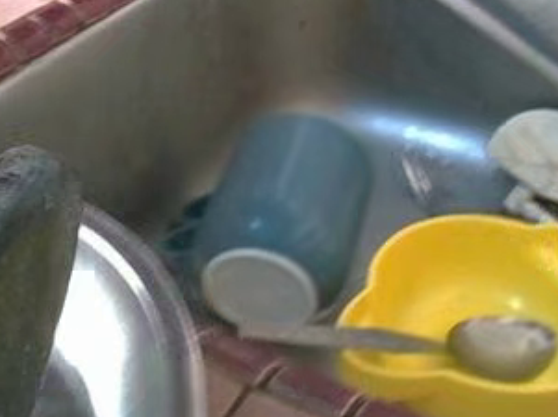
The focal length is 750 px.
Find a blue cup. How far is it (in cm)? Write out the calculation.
Location: (279, 234)
Edges: (211, 200), (355, 244)
Span in pixels = √((355 - 211)² + (244 - 200)²) = 151 px
Physical span ≈ 7.7 cm
Distance = focal length · physical span / span in pixels = 750 · 7.7 / 151 = 38.2 cm
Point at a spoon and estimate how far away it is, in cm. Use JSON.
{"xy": [501, 347], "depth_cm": 33.3}
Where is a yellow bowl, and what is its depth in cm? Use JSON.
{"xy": [447, 271], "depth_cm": 35.6}
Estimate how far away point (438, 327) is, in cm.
35.0
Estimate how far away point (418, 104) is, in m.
0.491
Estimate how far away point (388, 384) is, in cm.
30.0
